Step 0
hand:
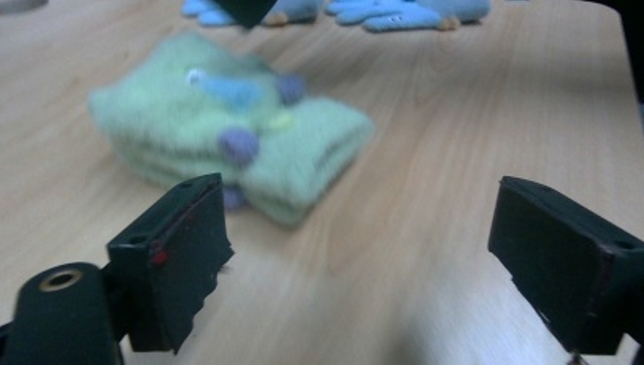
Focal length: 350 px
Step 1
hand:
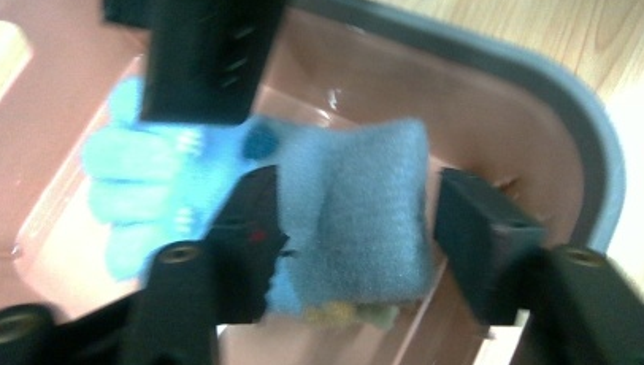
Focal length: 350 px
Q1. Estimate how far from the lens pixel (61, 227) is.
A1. approx. 21.3 cm

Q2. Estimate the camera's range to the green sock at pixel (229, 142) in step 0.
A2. approx. 14.0 cm

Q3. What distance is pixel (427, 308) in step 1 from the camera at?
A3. approx. 16.0 cm

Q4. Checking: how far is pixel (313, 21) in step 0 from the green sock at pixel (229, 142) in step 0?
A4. approx. 20.8 cm

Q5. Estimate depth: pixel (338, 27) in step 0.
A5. approx. 29.4 cm

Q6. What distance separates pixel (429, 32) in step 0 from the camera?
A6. approx. 29.0 cm

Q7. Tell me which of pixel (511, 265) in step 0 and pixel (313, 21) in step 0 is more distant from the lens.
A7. pixel (313, 21) in step 0

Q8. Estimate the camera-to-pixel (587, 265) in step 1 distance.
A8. approx. 6.2 cm

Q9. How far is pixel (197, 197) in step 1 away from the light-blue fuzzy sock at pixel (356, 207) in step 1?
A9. approx. 5.8 cm

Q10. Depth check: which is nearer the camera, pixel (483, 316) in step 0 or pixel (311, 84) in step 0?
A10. pixel (483, 316) in step 0

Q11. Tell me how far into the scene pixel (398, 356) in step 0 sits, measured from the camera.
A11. approx. 11.8 cm

